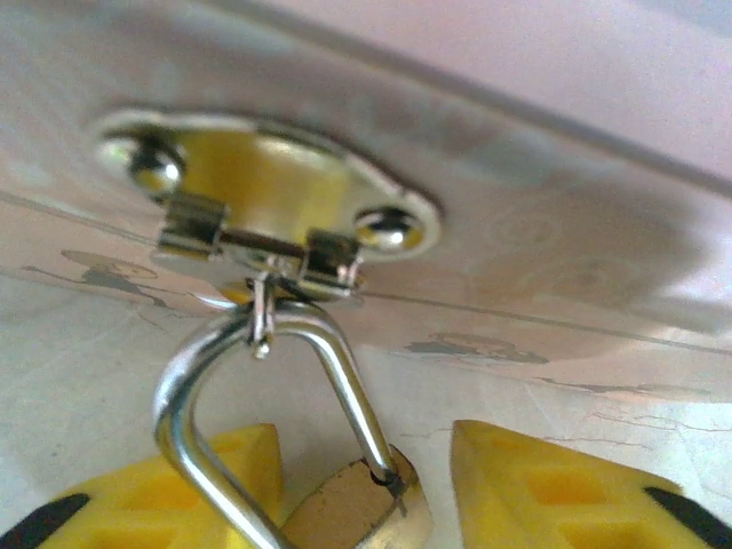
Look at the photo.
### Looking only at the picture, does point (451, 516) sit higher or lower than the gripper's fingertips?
lower

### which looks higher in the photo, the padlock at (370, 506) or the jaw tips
the jaw tips

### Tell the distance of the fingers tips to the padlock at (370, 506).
1.3 cm

